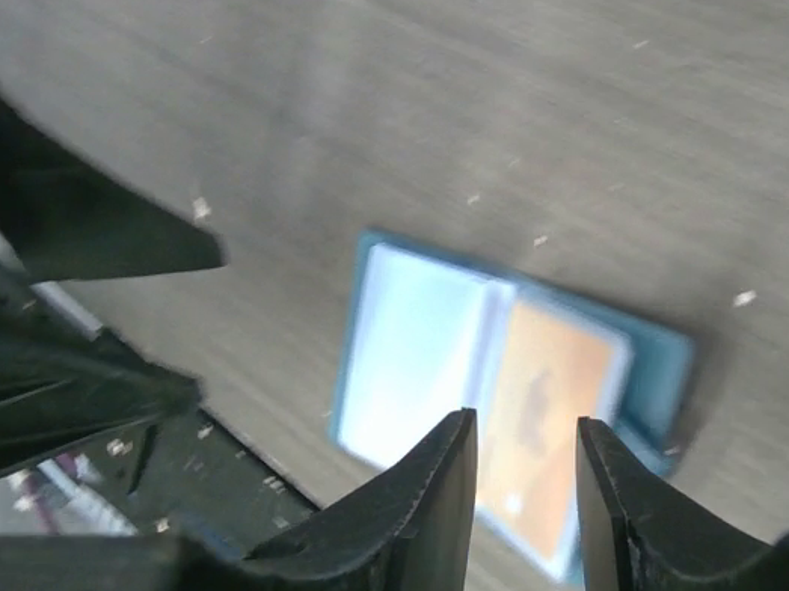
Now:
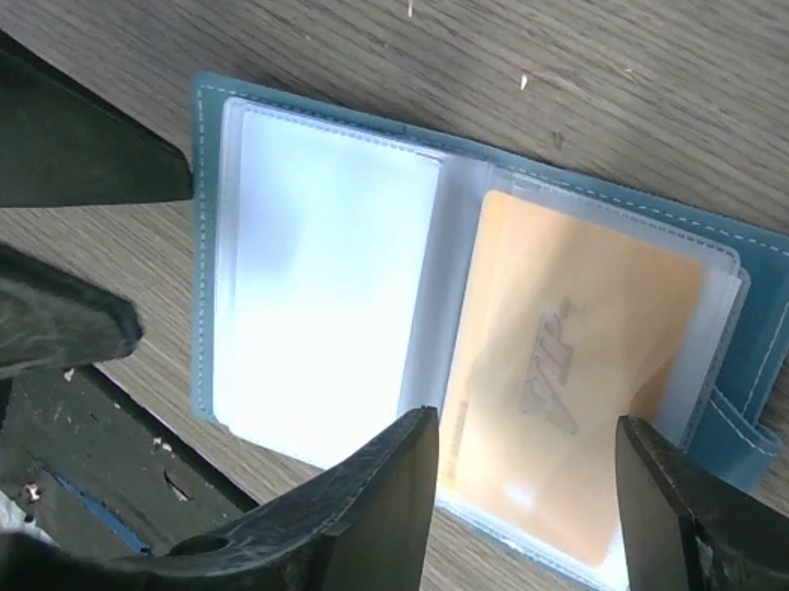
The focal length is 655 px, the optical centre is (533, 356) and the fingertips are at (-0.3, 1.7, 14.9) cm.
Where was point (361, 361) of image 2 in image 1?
[436, 408]
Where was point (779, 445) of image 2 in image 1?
[673, 460]
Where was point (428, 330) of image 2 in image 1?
[474, 387]
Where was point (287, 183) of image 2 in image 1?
[401, 299]
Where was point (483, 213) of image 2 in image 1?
[508, 315]
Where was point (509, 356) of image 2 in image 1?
[514, 404]
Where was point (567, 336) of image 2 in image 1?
[545, 391]
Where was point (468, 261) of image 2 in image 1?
[498, 345]
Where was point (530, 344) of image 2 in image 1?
[525, 396]
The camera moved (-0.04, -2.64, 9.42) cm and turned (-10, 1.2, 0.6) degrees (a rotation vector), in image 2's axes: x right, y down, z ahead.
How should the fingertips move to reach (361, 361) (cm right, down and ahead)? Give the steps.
In image 1: (436, 408)
Lens distortion: small
Without the rotation = (436, 408) rotated by (10, -1.2, -0.6) degrees = (422, 294)
Disparity in y = 294 − 361 = -67 px
Pixels from centre = 294 − 356 = -62 px
Depth = (focal length × move down − pixels from centre × move ahead) ÷ disparity = (655 × (-2.64) − (-62) × 9.42) ÷ (-67) = (-1729.2 − (-584.04)) ÷ (-67) = -1145.16 ÷ (-67) = 17.1 cm
Right of the camera = (x − centre x) × depth ÷ focal length = (361 − 533) × 17.1 ÷ 655 = -4.5 cm
Down from the camera = (y − centre y) × depth ÷ focal length = (361 − 356) × 17.1 ÷ 655 = 0.1 cm
From the fingertips = (right, down, depth) − fingertips = (-4.5, 0.1, 17.1) − (-0.3, 1.7, 14.9) = (-4.2, -1.6, 2.2) cm
If I closed now, would that point be between the fingertips? no
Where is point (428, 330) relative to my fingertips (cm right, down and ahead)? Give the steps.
In image 1: (474, 387)
Lens distortion: small
Without the rotation = (474, 387) rotated by (10, -1.2, -0.6) degrees = (459, 273)
Disparity in y = 273 − 330 = -57 px
Pixels from centre = 273 − 356 = -83 px
Depth = (focal length × move down − pixels from centre × move ahead) ÷ disparity = (655 × (-2.64) − (-83) × 9.42) ÷ (-57) = (-1729.2 − (-781.86)) ÷ (-57) = -947.34 ÷ (-57) = 16.6 cm
Right of the camera = (x − centre x) × depth ÷ focal length = (428 − 533) × 16.6 ÷ 655 = -2.7 cm
Down from the camera = (y − centre y) × depth ÷ focal length = (330 − 356) × 16.6 ÷ 655 = -0.7 cm
From the fingertips = (right, down, depth) − fingertips = (-2.7, -0.7, 16.6) − (-0.3, 1.7, 14.9) = (-2.4, -2.4, 1.7) cm
If I closed now, would that point be between the fingertips? no
